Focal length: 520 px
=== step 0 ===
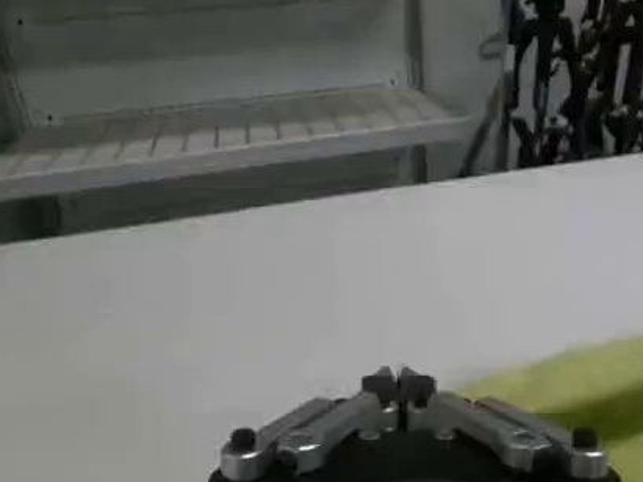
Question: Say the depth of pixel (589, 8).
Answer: 95.3cm

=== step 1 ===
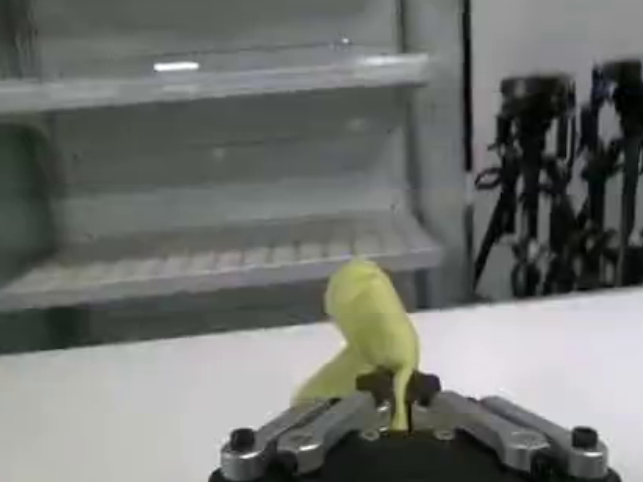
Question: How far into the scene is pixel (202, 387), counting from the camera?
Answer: 47.8cm

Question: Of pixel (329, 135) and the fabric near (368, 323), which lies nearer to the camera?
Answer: the fabric near (368, 323)

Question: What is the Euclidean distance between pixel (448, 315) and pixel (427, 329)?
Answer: 4.4cm

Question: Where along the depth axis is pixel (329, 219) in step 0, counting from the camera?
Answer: 47.7cm

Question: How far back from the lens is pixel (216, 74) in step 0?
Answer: 122.2cm

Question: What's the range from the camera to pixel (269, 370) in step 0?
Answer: 29.8cm

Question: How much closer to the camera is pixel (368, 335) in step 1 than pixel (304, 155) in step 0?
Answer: 72.7cm

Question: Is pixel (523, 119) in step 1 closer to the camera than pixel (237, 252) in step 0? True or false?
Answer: false

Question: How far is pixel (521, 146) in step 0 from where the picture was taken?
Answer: 118.4cm

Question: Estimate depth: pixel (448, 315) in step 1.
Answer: 57.4cm

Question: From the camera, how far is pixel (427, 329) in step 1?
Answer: 54.4cm

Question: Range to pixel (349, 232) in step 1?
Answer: 123.0cm

